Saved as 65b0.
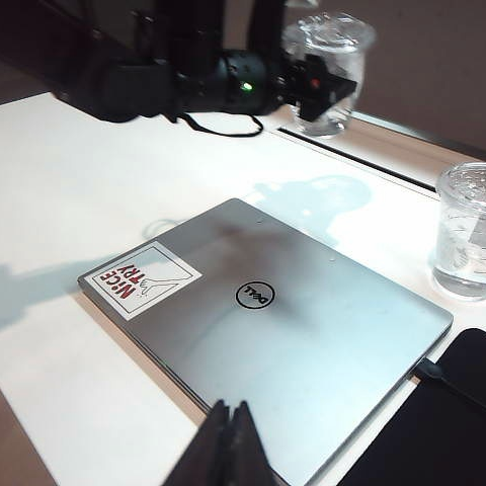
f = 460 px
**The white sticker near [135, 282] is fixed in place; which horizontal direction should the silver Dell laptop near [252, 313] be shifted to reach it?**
Left.

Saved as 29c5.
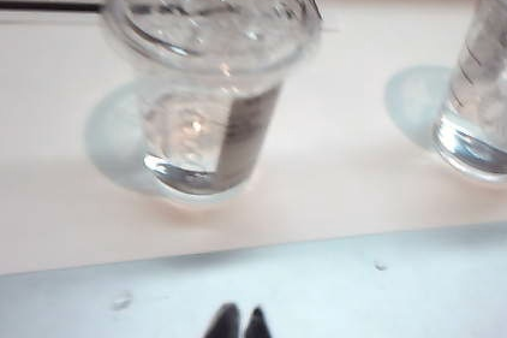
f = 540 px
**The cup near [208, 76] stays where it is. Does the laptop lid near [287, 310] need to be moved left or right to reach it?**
Left.

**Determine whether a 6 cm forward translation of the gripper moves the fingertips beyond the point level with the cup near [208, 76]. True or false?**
False.

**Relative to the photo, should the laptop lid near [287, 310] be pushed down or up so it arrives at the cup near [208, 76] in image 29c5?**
Up.

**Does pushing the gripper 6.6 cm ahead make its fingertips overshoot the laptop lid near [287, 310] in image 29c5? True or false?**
False.

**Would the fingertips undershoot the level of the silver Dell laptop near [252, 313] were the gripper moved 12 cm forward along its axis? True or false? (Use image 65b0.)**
True.

